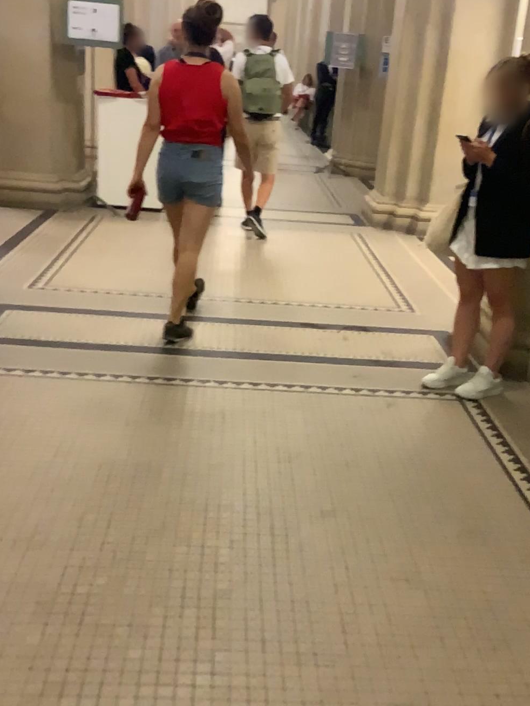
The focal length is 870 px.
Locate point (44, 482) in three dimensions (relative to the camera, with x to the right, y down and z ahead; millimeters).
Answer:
(-762, 449, 3004)

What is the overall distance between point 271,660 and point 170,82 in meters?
3.05

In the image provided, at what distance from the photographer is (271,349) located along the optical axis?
4.53m

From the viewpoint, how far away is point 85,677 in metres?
2.08

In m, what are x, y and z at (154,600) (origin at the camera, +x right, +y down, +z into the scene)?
(-0.31, 0.68, 2.40)

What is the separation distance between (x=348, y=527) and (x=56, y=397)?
152cm

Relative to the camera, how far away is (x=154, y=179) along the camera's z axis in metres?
4.53

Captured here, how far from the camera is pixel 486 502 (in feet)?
10.1

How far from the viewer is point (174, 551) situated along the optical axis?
8.67 feet

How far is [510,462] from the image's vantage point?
3.43 metres

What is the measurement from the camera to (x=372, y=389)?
409cm

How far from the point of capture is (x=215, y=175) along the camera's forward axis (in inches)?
175

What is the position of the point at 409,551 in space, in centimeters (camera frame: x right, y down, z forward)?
(46, 63, 274)

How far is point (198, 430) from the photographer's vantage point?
353 centimetres

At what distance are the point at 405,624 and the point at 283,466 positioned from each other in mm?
990

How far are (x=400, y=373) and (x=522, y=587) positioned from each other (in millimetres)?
1846

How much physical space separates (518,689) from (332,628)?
50 centimetres
